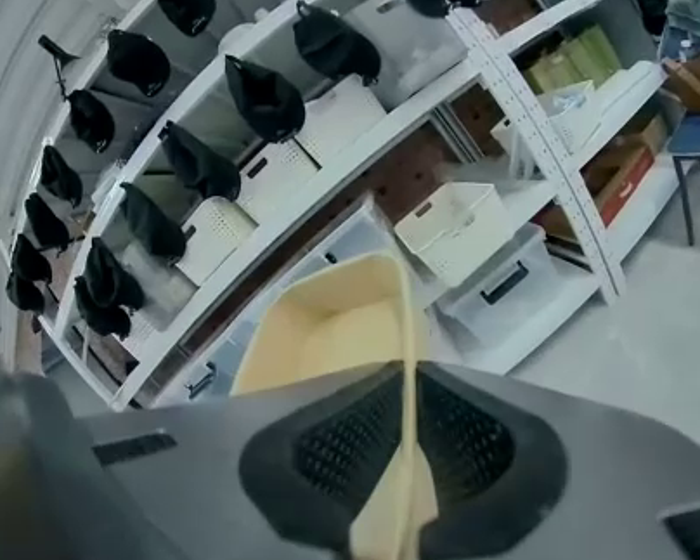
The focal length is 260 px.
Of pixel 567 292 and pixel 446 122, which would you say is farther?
pixel 446 122

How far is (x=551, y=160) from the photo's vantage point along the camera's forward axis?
54.8 cm

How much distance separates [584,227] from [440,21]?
2.476 ft

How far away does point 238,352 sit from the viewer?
0.696 meters

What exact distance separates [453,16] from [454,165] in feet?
2.382

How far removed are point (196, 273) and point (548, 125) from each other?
1103mm

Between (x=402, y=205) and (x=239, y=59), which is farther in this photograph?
(x=402, y=205)

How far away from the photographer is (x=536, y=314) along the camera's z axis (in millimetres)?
808

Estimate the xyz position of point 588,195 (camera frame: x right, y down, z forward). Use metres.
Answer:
(0.735, -0.240, 0.568)

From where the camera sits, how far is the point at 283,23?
0.472 metres

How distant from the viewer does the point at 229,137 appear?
2.959ft

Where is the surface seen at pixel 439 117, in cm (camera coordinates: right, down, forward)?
(39.1, -75.0, 99.9)

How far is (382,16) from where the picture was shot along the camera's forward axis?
397 millimetres

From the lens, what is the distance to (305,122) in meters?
0.598

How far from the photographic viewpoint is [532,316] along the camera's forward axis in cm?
81.3

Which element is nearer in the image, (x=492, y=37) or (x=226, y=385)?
(x=492, y=37)

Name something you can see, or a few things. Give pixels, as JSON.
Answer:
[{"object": "container", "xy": [321, 338]}]

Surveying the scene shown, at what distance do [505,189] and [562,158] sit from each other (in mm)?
221
